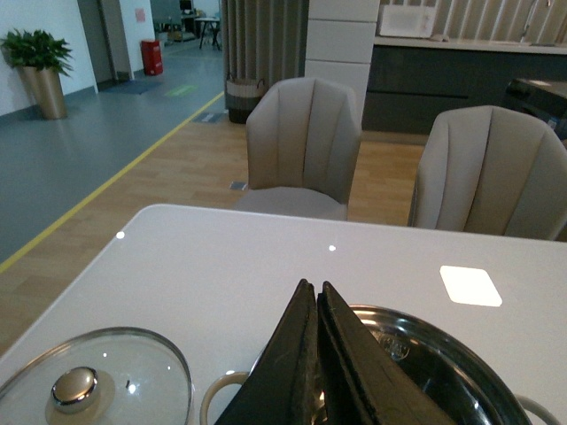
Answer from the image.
**From the camera, how far is the surface at (154,306)?**
~0.574m

**Depth to the surface at (277,356), please.**
~0.069m

**How far away from the viewer does the surface at (459,275) sit?**
~0.660m

**Which is at a greater distance from the camera, the surface at (324,197) or the surface at (485,122)?**
the surface at (324,197)

**How long would a straight line from the surface at (277,356) to the surface at (459,275) be?**
~0.683m

**Could you check which is nearer to the camera, the surface at (248,301) or the surface at (327,134)?**
the surface at (248,301)

